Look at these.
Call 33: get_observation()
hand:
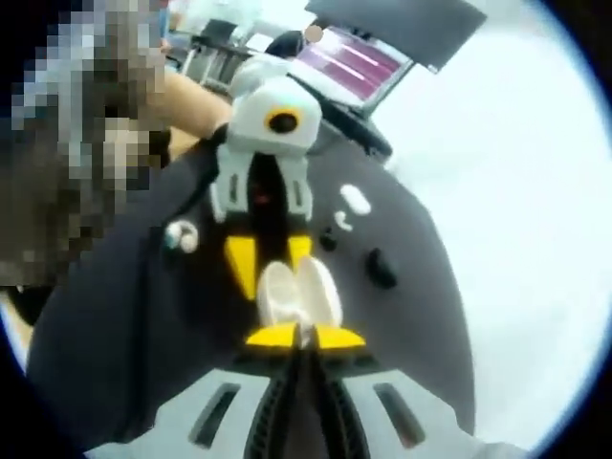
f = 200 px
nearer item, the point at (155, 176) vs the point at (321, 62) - the point at (155, 176)
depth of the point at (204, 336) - 0.115 meters
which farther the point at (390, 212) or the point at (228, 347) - the point at (390, 212)
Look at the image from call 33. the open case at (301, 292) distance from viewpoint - 0.142 meters
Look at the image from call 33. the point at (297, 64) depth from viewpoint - 0.617 meters
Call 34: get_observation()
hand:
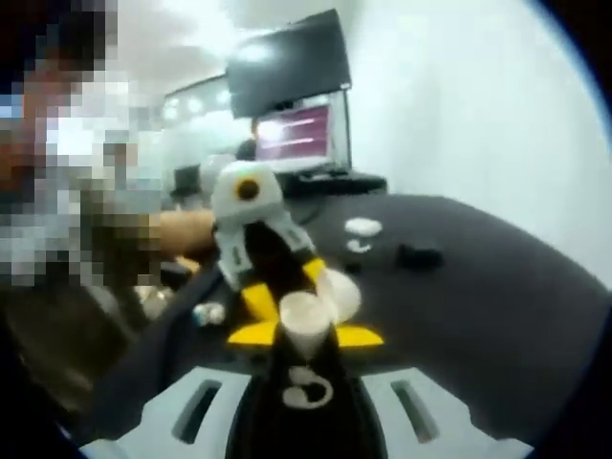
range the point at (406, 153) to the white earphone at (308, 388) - 1.173 meters
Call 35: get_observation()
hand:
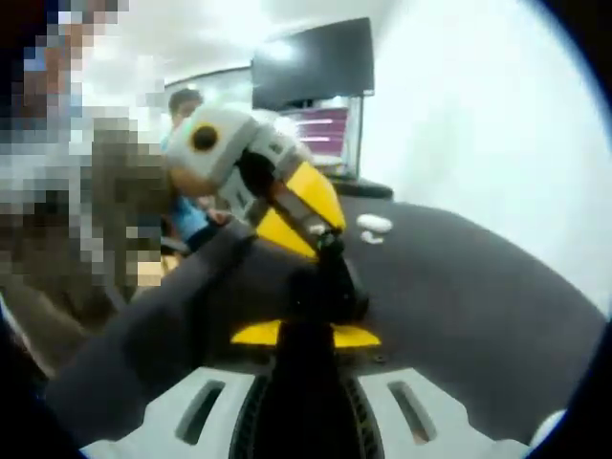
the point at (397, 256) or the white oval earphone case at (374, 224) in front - the point at (397, 256)
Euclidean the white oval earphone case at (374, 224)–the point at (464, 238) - 0.225 meters
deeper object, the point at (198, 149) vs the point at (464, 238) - the point at (464, 238)
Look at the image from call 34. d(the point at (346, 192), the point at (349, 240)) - 1.093 meters
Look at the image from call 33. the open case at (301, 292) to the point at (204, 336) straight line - 0.079 meters
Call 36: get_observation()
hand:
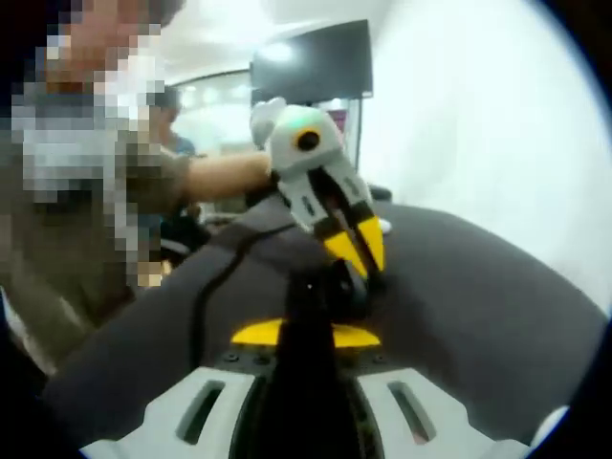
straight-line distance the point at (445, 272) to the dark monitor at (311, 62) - 0.870 meters
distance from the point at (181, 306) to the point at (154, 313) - 0.024 meters
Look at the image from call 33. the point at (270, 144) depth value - 0.161 meters
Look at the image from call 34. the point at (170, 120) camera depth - 2.172 meters
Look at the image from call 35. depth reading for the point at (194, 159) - 0.154 meters
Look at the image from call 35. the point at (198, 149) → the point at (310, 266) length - 0.159 meters
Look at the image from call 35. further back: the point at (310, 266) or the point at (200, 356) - the point at (310, 266)
